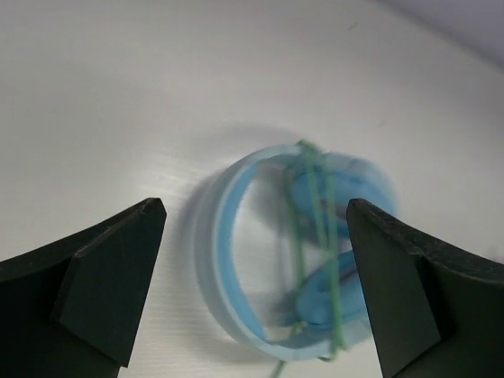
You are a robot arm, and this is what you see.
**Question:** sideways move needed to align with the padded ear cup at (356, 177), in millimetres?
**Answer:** Right 88 mm

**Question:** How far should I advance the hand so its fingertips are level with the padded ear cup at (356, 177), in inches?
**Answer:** 4 in

